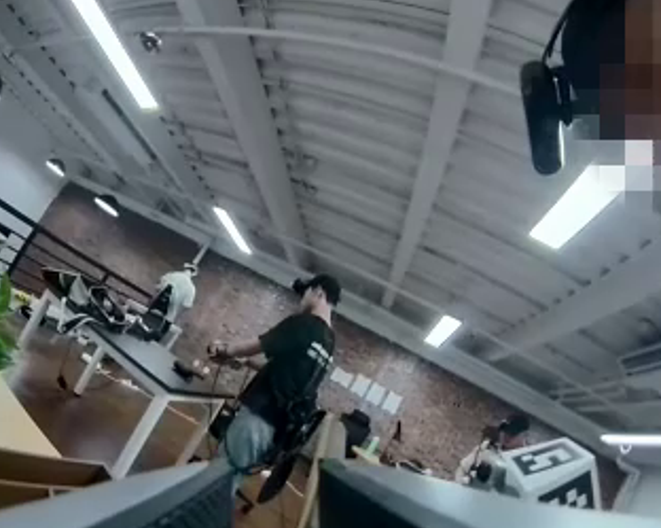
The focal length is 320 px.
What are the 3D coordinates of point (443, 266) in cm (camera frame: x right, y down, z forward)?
(126.9, 1.0, 357.4)

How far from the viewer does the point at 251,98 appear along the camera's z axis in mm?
2410

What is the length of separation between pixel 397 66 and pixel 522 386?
4.52 metres

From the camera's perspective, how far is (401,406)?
448.7 cm

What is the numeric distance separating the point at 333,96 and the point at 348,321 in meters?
3.43

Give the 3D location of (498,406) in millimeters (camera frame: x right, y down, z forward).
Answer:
(2632, 2086, 4424)

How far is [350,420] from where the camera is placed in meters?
4.06

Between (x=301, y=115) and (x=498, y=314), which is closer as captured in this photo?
(x=301, y=115)

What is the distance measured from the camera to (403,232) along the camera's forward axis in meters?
2.94

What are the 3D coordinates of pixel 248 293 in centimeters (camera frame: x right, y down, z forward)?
(-133.6, 47.9, 513.5)

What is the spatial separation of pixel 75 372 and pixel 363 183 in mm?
3244

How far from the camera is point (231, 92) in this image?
2198 millimetres

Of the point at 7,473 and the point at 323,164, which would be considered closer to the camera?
the point at 7,473

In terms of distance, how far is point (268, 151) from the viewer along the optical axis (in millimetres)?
2956

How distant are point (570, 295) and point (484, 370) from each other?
7.051 feet

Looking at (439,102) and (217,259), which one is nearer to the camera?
(439,102)

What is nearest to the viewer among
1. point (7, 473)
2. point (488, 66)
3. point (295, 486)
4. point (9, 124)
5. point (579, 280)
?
point (7, 473)

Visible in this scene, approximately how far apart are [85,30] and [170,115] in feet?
4.48

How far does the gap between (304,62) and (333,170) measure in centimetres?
113.2

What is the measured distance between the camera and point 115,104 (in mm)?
3238

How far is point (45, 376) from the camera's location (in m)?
1.82

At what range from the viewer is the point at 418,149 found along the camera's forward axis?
2.39 m

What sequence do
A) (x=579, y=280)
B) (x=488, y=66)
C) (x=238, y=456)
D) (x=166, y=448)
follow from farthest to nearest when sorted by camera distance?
(x=579, y=280)
(x=166, y=448)
(x=488, y=66)
(x=238, y=456)
